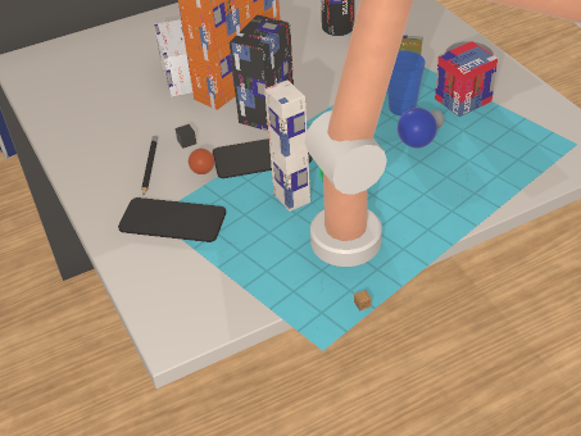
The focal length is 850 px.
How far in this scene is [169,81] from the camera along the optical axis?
1545mm

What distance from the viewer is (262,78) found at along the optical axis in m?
1.41

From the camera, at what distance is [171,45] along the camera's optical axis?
5.055ft

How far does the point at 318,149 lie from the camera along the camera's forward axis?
1.14 metres

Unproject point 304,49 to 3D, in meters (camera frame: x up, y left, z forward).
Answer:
(0.327, -0.028, 1.661)

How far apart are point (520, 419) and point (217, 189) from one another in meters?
0.86

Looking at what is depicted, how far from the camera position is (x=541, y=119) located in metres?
1.46

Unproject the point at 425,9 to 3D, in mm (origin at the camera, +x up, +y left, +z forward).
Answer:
(427, -276, 1747)

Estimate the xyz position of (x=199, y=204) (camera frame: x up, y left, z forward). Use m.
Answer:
(0.021, 0.143, 1.339)

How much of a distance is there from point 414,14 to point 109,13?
2.038ft

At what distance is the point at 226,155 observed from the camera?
1423mm

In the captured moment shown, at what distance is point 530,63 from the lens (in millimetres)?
2717

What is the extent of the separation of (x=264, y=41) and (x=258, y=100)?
105mm

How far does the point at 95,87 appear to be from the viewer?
63.03 inches

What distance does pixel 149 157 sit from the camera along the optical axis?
1.43 m
